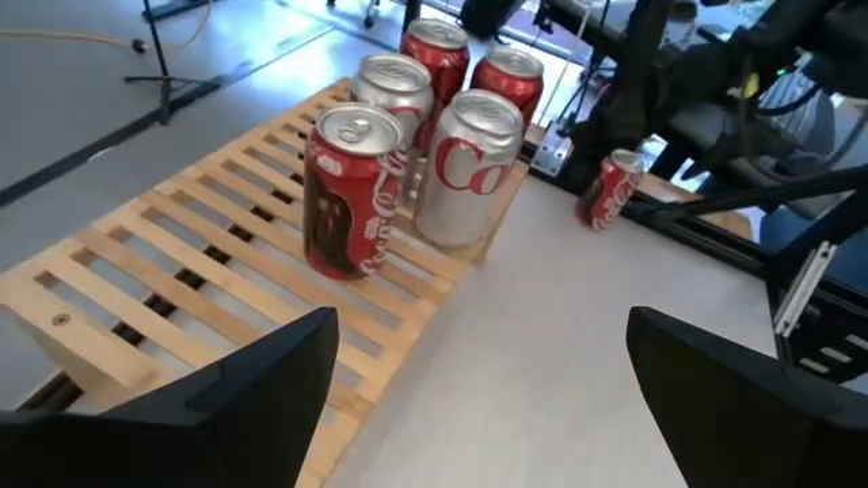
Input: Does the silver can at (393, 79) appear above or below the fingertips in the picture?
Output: above
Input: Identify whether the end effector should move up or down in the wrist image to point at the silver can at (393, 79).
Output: up
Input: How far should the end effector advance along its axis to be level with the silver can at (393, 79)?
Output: about 0.243 m
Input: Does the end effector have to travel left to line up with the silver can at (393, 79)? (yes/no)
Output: yes
